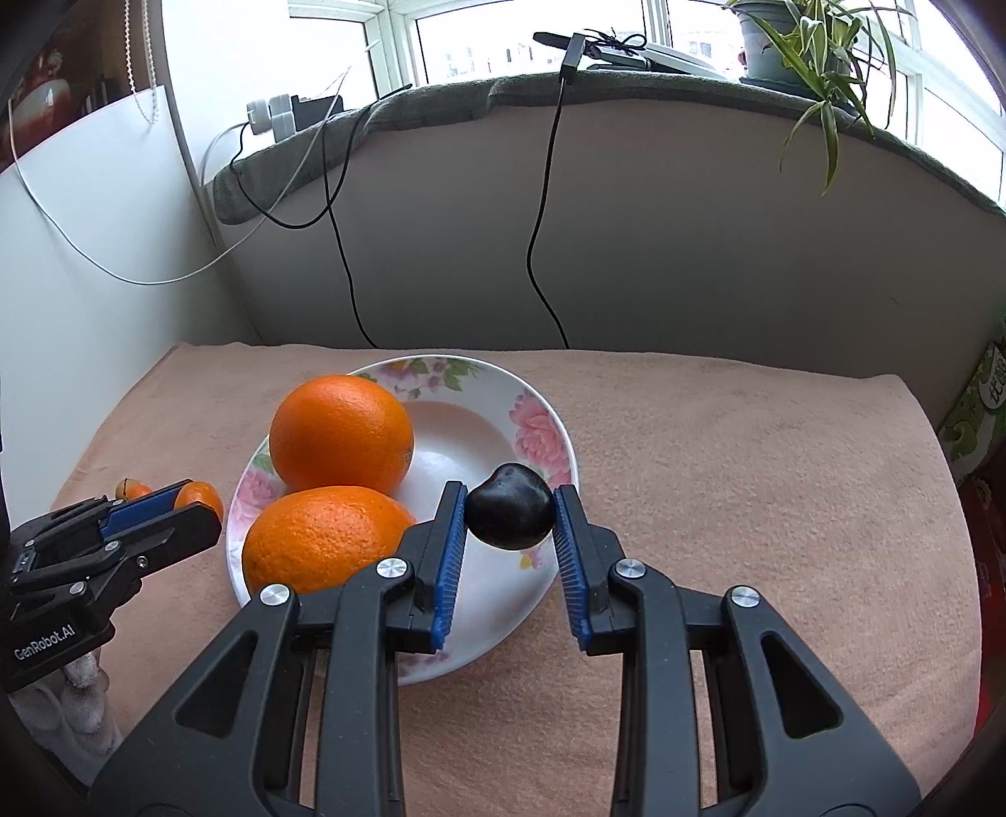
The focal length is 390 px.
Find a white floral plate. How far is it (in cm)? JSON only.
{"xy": [476, 418], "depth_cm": 20.6}
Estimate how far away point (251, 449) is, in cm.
23.7
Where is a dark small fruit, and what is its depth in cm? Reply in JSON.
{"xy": [511, 511], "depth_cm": 10.9}
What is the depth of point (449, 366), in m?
0.22
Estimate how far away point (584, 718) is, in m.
0.11
